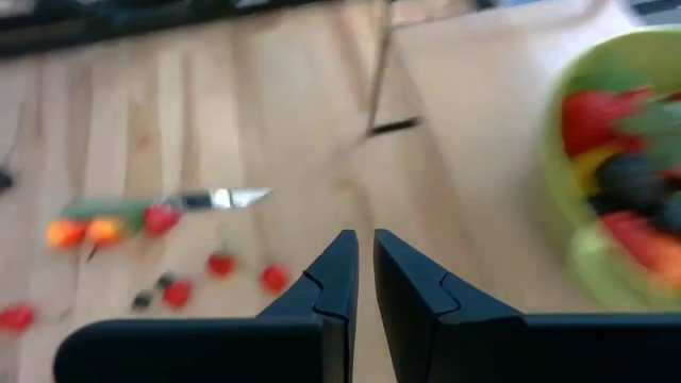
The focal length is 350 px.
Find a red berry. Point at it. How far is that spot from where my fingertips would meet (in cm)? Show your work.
Where the fingertips would meet: at (372, 249), depth ≈ 10.9 cm
Red berry: at (17, 315), depth ≈ 31.4 cm
Ahead = object depth - fingertip depth = 31.4 - 10.9 = 20.5 cm
Right of the fingertips ≈ -30.3 cm
Down from the fingertips ≈ 9.5 cm
Distance = √(ahead² + right² + down²) = √(20.5² + (-30.3)² + 9.5²) = 37.8 cm
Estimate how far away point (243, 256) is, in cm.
35.1
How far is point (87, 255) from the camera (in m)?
0.354
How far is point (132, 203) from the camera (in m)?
0.373
